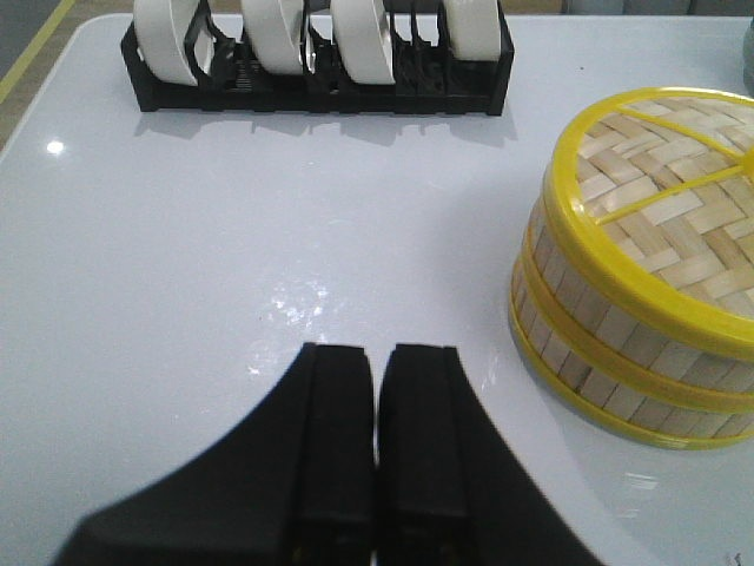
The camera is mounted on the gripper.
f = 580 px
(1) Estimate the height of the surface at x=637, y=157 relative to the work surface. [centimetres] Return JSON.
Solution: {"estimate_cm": 15.6}
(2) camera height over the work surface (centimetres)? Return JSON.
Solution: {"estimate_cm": 38.5}
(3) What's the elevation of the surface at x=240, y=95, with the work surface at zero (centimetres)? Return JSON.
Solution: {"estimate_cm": 1.8}
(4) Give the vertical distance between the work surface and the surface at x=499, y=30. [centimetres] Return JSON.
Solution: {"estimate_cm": 9.0}
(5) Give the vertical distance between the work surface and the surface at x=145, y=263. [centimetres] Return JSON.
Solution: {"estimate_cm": 0.0}
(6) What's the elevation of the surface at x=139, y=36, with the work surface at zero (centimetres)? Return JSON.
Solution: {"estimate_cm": 8.2}
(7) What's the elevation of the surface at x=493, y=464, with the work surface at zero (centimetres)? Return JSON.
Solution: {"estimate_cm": 30.4}
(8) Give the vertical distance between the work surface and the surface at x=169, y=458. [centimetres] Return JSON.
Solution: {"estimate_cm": 0.0}
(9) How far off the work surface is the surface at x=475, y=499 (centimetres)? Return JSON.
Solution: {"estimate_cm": 30.8}
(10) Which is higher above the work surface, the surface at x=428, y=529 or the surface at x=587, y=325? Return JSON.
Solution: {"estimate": "surface at x=428, y=529"}
